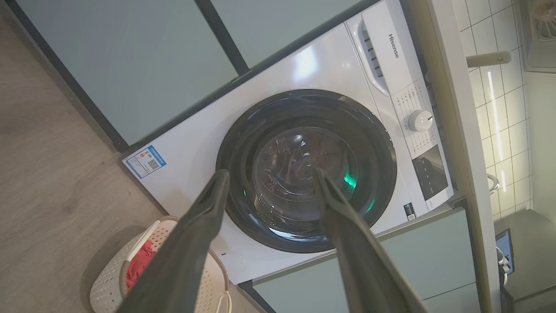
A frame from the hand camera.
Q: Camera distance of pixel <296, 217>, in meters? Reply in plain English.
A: The distance between the lens and pixel <296, 217> is 0.659 meters.
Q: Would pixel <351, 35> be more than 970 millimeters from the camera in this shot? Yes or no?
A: no
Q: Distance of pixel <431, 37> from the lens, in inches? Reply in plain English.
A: Measured from the camera, pixel <431, 37> is 17.4 inches away.
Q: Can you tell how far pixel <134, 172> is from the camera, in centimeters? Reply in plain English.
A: In this image, the depth of pixel <134, 172> is roughly 65.3 centimeters.
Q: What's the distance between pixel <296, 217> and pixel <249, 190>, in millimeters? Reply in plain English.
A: Straight-line distance, pixel <296, 217> to pixel <249, 190>: 167 millimeters.
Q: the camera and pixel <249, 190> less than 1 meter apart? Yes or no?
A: yes
